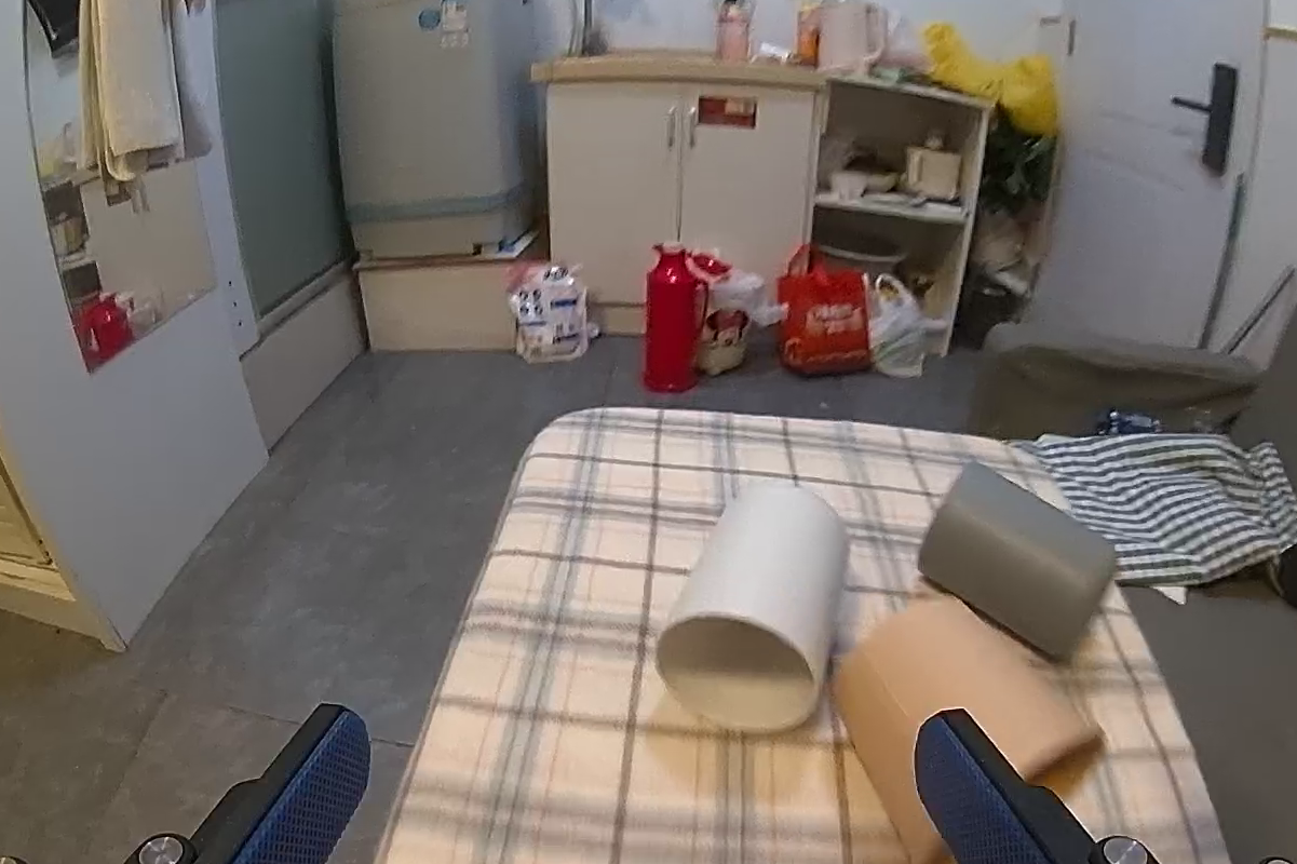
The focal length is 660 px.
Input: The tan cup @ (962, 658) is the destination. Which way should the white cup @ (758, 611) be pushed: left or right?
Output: right
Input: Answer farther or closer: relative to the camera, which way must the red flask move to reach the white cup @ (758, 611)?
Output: closer
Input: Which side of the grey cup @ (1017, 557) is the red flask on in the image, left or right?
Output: left
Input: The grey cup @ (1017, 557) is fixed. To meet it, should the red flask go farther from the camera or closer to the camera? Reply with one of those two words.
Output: closer
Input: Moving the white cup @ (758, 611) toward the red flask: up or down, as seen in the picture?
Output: up
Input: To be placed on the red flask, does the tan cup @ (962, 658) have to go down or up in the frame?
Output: up
